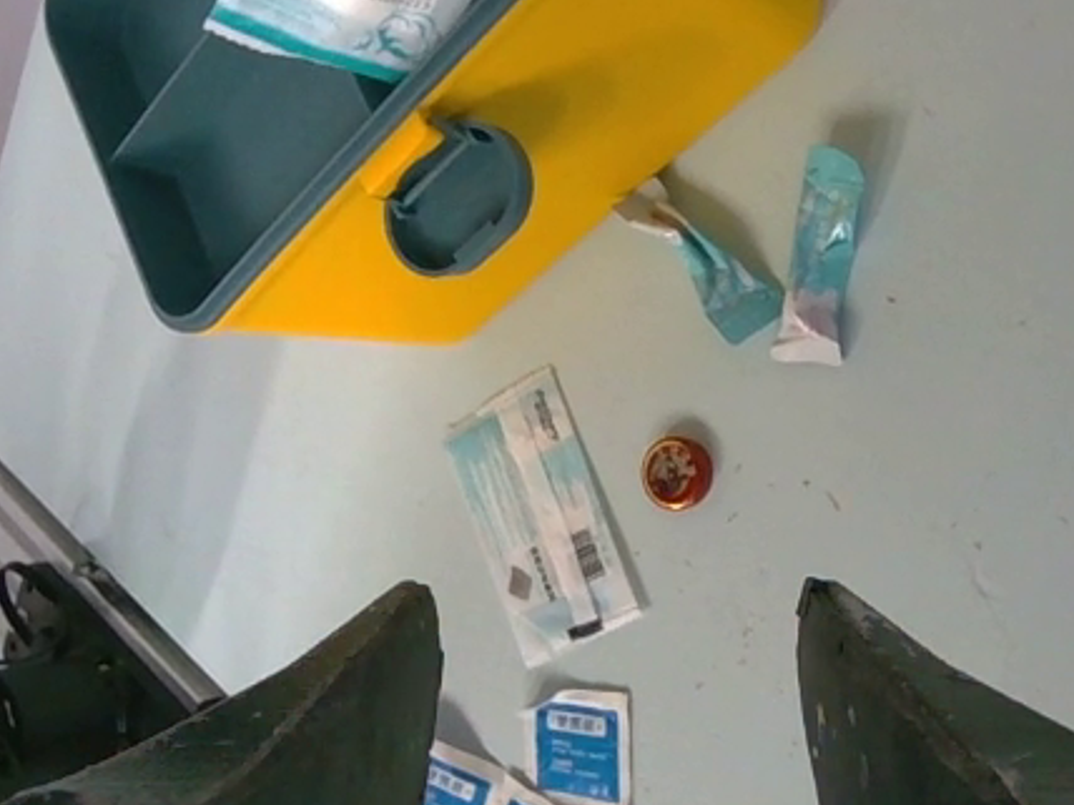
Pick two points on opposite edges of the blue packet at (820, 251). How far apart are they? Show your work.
Real size ≈ 6.9 cm
Edges: (805, 362), (834, 149)
Apparent size = √((834 - 805)² + (362 - 149)²) = 215 px
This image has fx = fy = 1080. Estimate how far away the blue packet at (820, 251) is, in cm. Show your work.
Distance = focal length × real size / apparent size = 1080 × 6.9 / 215 = 34.7 cm
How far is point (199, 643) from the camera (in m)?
0.54
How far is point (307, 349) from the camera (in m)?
0.50
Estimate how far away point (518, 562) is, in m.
0.43
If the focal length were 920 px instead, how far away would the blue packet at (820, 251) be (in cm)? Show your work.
Distance = focal length × real size / apparent size = 920 × 6.9 / 215 = 29.5 cm
